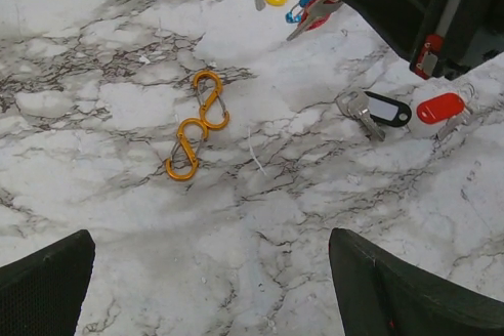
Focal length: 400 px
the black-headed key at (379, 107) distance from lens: 333 mm
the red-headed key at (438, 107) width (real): 22 mm
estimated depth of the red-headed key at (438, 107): 355 mm
